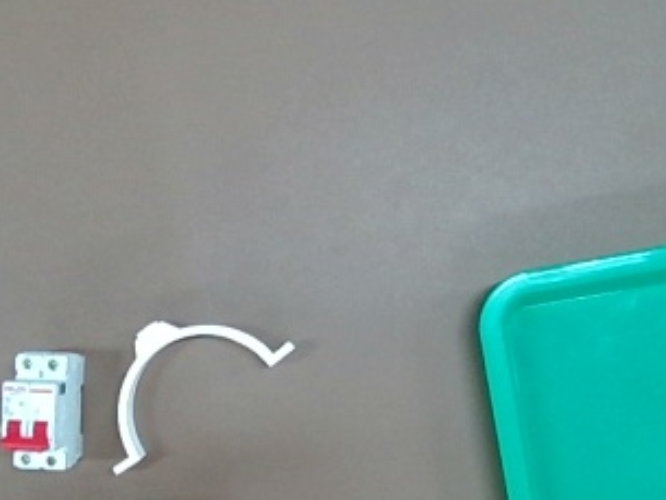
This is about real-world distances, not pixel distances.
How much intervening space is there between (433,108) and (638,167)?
14.1 cm

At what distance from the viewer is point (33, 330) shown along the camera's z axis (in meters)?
0.582

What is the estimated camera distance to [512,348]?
0.578 meters

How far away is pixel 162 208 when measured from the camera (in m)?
0.587

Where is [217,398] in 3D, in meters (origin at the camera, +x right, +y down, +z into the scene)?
(-0.081, 0.104, 0.580)

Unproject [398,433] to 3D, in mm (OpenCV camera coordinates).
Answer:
(44, 126, 578)

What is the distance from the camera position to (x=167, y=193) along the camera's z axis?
587 millimetres

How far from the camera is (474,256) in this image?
58.6cm

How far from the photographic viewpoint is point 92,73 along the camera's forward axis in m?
0.592

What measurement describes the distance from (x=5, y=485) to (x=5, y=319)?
120 millimetres

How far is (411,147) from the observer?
23.22 inches

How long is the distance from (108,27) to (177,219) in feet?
0.471

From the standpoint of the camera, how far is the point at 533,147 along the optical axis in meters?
0.590

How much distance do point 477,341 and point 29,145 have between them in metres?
0.341

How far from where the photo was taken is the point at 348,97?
59.2 centimetres

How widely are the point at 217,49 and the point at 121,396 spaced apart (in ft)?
0.815

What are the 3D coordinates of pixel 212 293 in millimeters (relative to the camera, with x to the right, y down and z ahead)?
(-84, 31, 584)

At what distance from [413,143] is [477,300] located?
0.115 m
